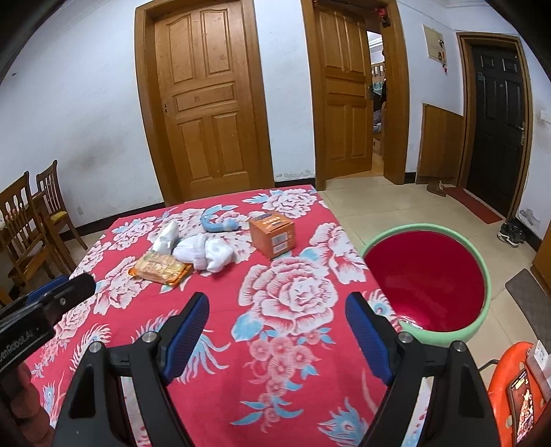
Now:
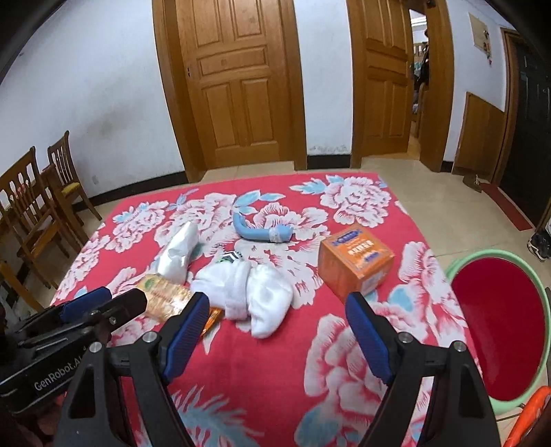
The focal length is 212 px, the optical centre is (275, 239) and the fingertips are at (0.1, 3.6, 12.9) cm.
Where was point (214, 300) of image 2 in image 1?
[187, 257]
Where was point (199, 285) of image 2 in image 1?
[178, 250]
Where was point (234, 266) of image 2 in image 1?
[198, 235]
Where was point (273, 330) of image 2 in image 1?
[220, 268]
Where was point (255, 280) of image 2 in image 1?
[209, 242]
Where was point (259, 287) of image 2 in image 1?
[211, 245]
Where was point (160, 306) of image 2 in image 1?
[154, 266]
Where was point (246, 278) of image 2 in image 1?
[204, 240]
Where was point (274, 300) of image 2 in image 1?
[220, 251]
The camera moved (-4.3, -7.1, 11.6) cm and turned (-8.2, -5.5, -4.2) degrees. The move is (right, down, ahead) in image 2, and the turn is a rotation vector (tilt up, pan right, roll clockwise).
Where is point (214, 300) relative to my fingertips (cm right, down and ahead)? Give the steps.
In image 1: (187, 257)
Lens distortion: small
Corrected for the turn = (187, 257) rotated by (8.2, 5.5, 4.2) degrees = (210, 221)
Disparity in y = 221 - 300 = -79 px
Pixels from centre = 221 - 239 = -18 px
Depth = (focal length * move down - pixels from centre * move ahead) / disparity = (212 * (-7.1) - (-18) * 11.6) / (-79) = (-1505.2 - (-208.8)) / (-79) = -1296.4 / (-79) = 16.4 cm
Right of the camera ≈ -5.1 cm
Down from the camera ≈ 5.1 cm
Offset = (right, down, depth) - fingertips = (-5.1, 5.1, 16.4) - (0.1, 3.6, 12.9) = (-5.2, 1.5, 3.5) cm
Between the fingers? no
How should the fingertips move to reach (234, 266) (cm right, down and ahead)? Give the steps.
In image 1: (198, 235)
Lens distortion: small
Corrected for the turn = (198, 235) rotated by (8.2, 5.5, 4.2) degrees = (221, 200)
Disparity in y = 200 - 266 = -66 px
Pixels from centre = 200 - 239 = -39 px
Depth = (focal length * move down - pixels from centre * move ahead) / disparity = (212 * (-7.1) - (-39) * 11.6) / (-66) = (-1505.2 - (-452.4)) / (-66) = -1052.8 / (-66) = 16.0 cm
Right of the camera = (x - centre x) * depth / focal length = (234 - 275) * 16.0 / 212 = -3.1 cm
Down from the camera = (y - centre y) * depth / focal length = (266 - 239) * 16.0 / 212 = 2.0 cm
Offset = (right, down, depth) - fingertips = (-3.1, 2.0, 16.0) - (0.1, 3.6, 12.9) = (-3.2, -1.6, 3.1) cm
Between the fingers? no
